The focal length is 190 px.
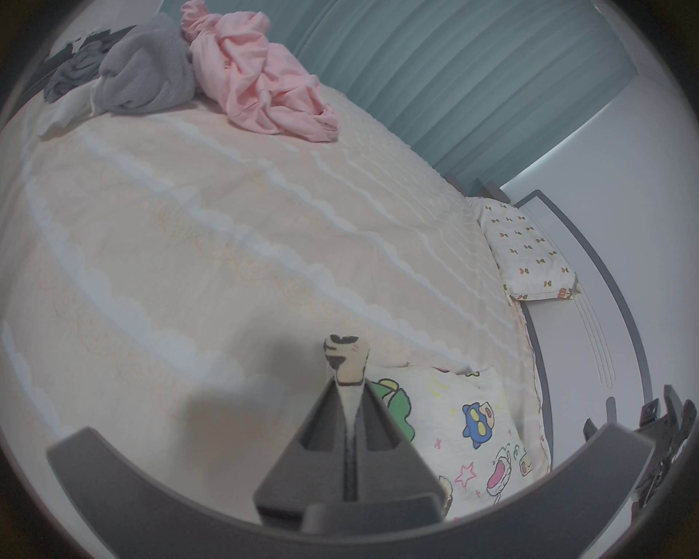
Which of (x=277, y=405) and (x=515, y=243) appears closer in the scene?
(x=277, y=405)

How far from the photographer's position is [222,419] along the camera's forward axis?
62 millimetres

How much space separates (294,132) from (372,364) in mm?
290

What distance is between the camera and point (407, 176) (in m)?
0.424

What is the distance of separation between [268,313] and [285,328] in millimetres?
13

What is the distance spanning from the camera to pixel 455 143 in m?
1.015

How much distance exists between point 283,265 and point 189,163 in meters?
0.122

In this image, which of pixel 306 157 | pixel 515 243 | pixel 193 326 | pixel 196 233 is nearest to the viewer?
pixel 193 326

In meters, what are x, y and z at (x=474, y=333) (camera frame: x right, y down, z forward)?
(0.187, 0.080, 0.244)

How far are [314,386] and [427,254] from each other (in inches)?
9.16

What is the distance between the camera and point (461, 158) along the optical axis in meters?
1.092

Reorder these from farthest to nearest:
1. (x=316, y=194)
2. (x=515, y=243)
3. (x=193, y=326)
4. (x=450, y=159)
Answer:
(x=450, y=159)
(x=515, y=243)
(x=316, y=194)
(x=193, y=326)

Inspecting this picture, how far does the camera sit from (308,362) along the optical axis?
0.099 m

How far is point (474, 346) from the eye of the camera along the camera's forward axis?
0.227 metres

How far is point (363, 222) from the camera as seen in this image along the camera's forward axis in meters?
0.201

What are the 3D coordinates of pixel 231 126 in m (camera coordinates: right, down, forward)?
(-0.136, -0.178, 0.158)

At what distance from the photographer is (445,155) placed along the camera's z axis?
110.4 cm

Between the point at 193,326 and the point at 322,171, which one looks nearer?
the point at 193,326

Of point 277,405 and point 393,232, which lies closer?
point 277,405

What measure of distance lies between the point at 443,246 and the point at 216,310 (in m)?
0.347

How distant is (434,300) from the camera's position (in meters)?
0.215

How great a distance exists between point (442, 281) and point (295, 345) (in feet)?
0.732

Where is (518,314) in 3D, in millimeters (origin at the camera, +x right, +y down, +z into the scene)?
(646, 136, 560)
